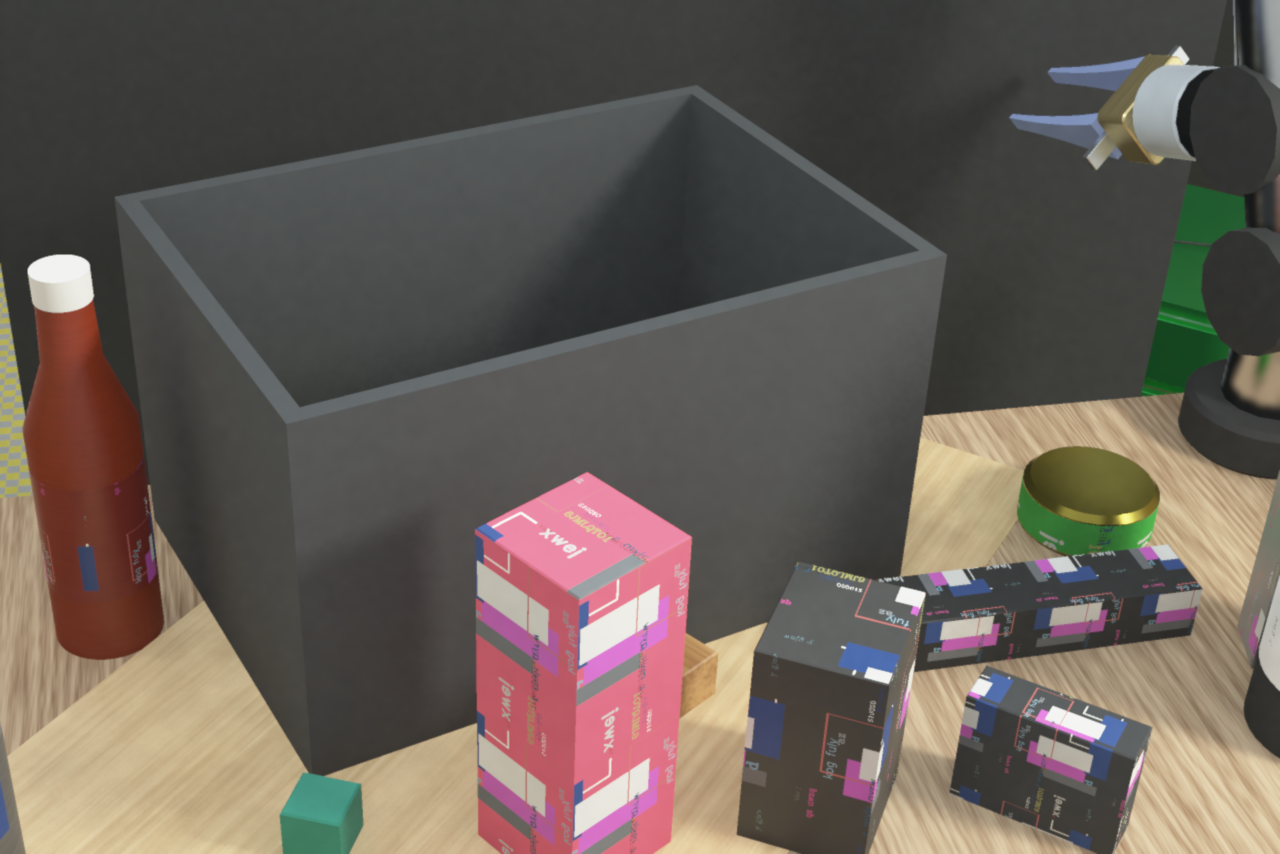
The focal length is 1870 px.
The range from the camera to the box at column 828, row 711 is 88.7 centimetres.
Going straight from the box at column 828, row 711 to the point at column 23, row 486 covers 178.3 centimetres.
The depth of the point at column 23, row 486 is 243.1 centimetres.
